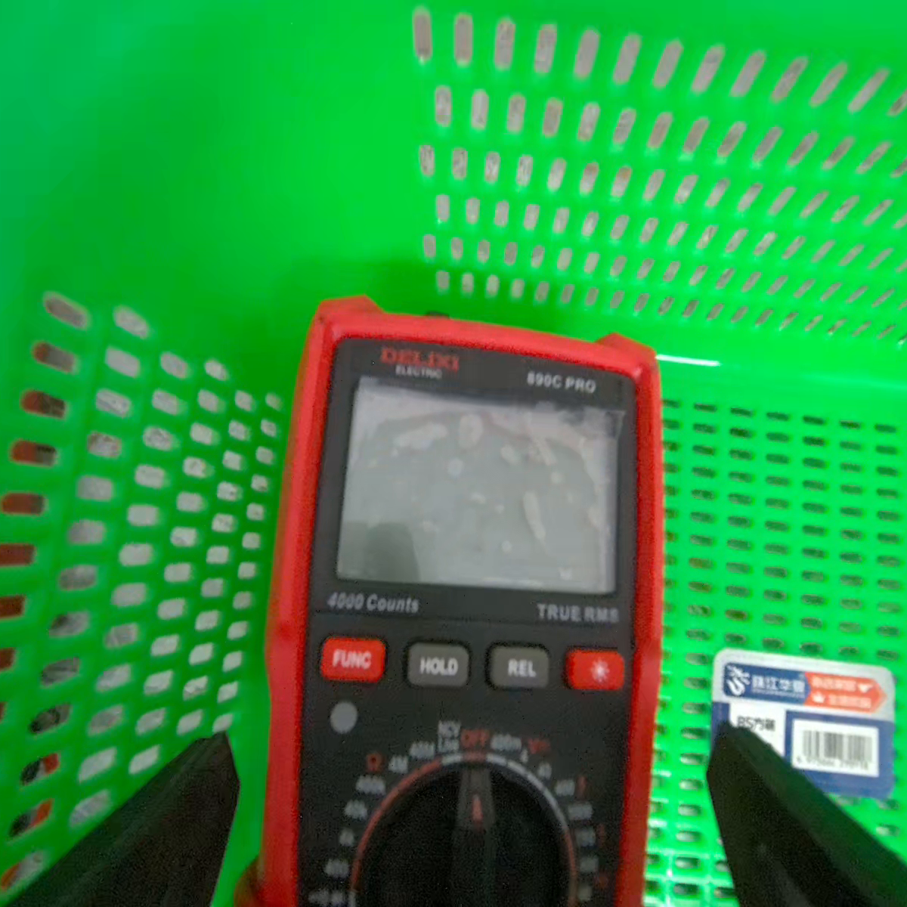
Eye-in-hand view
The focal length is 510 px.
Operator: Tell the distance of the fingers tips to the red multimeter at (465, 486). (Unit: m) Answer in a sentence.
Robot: The red multimeter at (465, 486) lies roughly 0.047 meters from the fingertips.
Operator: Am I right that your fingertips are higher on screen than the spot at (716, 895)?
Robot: Yes.
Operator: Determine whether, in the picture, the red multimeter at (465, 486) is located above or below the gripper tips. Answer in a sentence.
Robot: The red multimeter at (465, 486) appears above the gripper tips in the picture.
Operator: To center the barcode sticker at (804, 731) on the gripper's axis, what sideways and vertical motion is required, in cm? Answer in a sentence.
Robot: To line the gripper up with the barcode sticker at (804, 731) in its own frame, it should move 9.6 centimeters to the right and 4.2 centimeters down.
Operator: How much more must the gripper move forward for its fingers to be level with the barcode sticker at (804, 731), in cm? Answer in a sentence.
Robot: Along the gripper's pointing direction, the barcode sticker at (804, 731) lies ahead of the fingertips by 3.6 centimeters.
